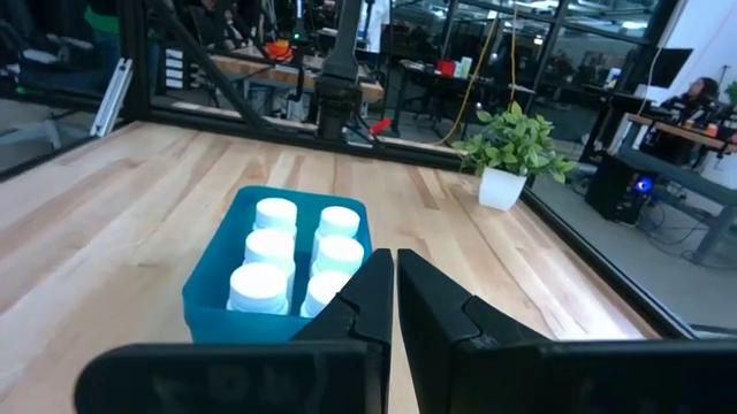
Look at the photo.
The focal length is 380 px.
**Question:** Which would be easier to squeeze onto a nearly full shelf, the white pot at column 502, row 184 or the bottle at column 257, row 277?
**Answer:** the bottle

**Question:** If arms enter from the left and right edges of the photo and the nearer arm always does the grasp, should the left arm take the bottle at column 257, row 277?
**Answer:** yes

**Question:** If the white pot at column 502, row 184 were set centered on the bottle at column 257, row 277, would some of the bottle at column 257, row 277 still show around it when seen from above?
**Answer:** no

